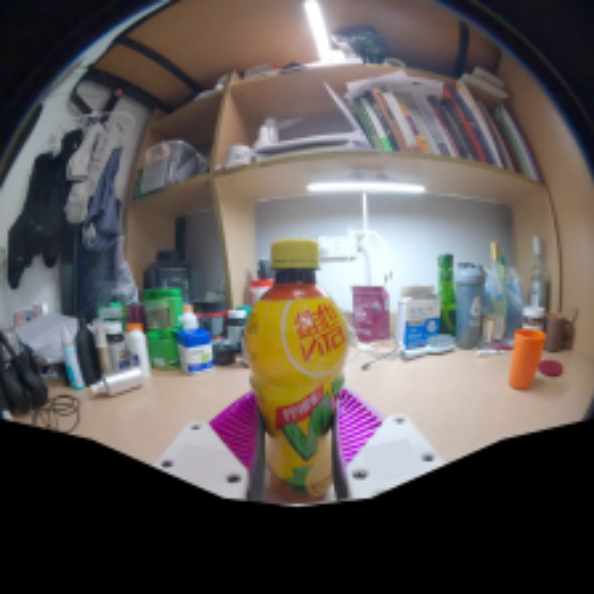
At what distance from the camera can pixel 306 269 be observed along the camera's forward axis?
10.8 centimetres

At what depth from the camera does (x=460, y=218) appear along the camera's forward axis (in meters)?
0.690

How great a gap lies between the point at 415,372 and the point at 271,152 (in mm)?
526

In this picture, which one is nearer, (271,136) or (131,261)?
(271,136)

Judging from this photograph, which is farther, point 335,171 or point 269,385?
point 335,171

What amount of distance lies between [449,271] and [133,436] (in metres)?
0.771

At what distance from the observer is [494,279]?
17.53 inches

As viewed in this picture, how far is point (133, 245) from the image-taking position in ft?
2.092

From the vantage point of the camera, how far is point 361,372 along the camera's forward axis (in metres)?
0.433

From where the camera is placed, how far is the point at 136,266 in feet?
2.150

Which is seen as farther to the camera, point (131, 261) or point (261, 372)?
point (131, 261)

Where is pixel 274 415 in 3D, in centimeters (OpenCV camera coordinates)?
(-1.2, 5.9, 10.4)

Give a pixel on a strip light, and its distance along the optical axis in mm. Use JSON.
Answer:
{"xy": [364, 186], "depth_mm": 512}

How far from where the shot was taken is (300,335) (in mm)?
95

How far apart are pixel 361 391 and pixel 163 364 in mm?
417

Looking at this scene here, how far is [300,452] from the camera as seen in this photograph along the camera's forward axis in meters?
0.107

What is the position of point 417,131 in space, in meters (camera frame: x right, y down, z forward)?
(0.300, -0.414, 0.408)

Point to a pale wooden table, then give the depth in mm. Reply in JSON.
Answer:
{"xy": [452, 399], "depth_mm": 274}

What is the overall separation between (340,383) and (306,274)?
0.059 meters

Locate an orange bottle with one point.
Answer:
[529,354]
